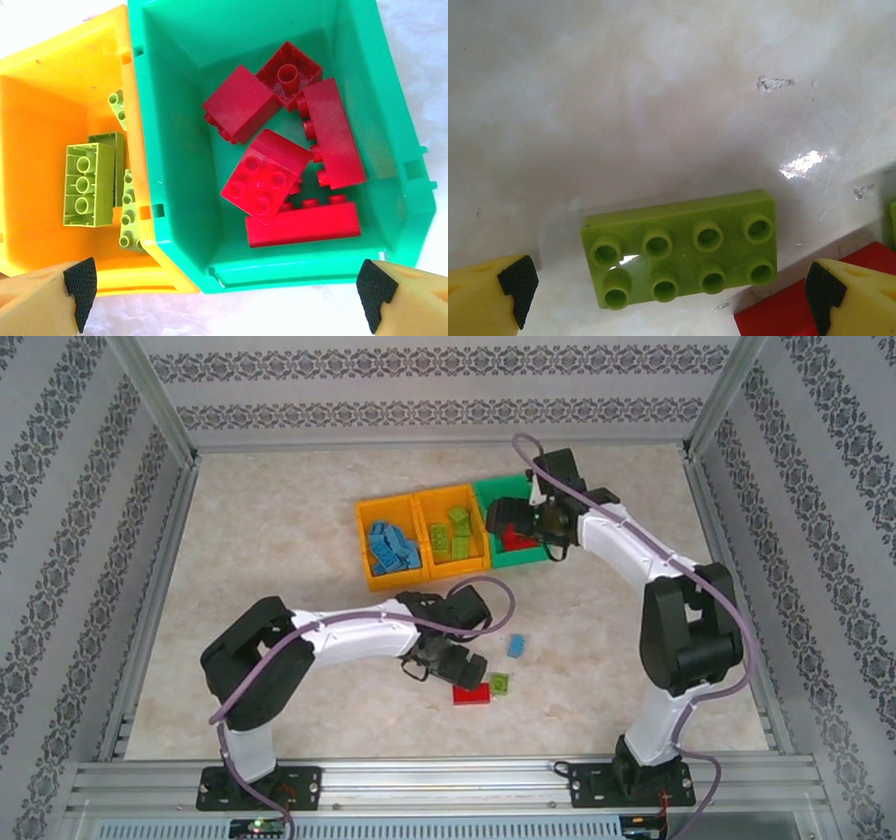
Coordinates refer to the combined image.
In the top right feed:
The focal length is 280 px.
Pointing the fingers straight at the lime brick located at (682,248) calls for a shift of 0 centimetres right and 1 centimetre up.
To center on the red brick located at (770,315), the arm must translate right.
